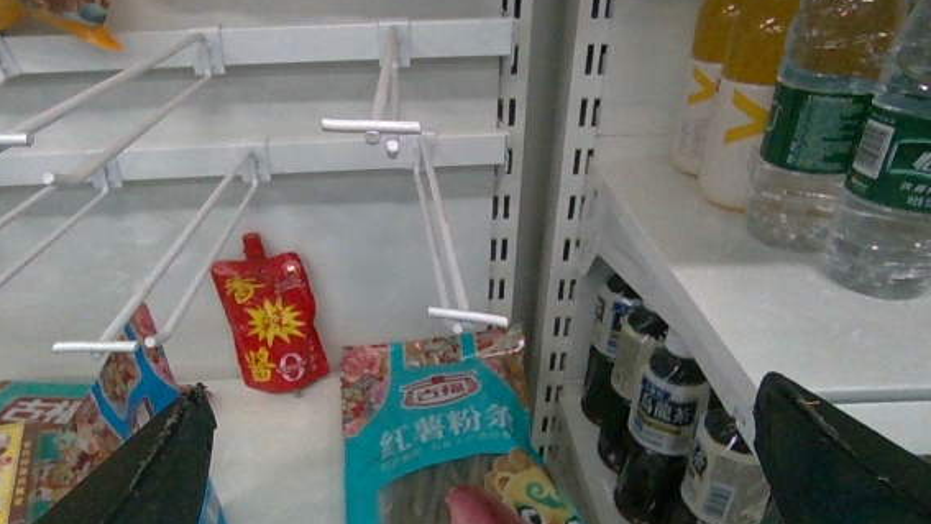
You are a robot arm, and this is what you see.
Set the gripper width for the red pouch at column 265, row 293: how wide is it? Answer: About 8.9 cm across.
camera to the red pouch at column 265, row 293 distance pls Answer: Estimated at 66.5 cm.
